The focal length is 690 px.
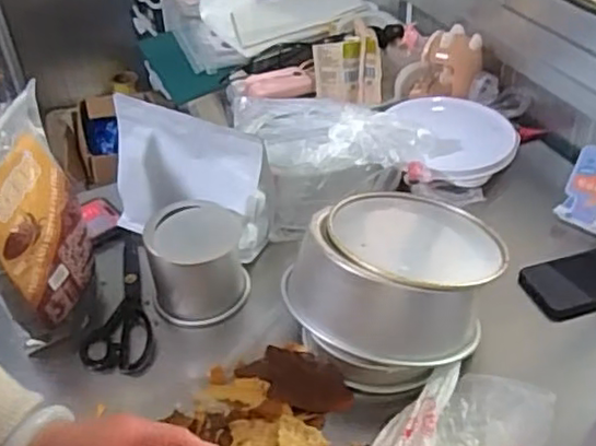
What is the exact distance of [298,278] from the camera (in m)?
0.694

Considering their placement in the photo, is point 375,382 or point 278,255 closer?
point 375,382

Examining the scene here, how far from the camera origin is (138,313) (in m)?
0.793

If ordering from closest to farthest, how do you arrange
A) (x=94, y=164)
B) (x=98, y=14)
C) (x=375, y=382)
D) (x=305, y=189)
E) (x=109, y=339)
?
1. (x=375, y=382)
2. (x=109, y=339)
3. (x=305, y=189)
4. (x=94, y=164)
5. (x=98, y=14)

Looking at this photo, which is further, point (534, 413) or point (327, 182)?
point (327, 182)

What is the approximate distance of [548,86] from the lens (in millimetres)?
993

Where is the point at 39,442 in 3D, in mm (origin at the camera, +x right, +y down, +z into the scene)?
(-161, 136, 432)

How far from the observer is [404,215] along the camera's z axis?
0.746 metres

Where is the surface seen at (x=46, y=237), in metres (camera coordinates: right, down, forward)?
(-0.256, 0.015, 0.704)

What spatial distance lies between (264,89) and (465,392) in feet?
2.048

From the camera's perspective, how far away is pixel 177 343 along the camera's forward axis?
0.782 meters

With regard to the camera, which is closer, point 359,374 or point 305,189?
point 359,374

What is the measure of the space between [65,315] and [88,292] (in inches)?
1.56

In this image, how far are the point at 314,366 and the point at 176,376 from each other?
17.2 cm

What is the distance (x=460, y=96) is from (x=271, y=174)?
384 millimetres

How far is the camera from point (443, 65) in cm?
106.9

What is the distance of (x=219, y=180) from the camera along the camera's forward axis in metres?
0.806

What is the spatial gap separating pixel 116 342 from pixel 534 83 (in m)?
0.691

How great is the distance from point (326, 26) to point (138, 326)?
74.8 cm

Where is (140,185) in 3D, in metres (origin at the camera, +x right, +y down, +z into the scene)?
(-0.197, -0.047, 0.864)

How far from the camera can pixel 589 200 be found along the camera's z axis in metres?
0.847

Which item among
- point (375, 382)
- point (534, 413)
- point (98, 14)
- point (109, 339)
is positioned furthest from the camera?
point (98, 14)

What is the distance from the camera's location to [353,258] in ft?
2.131
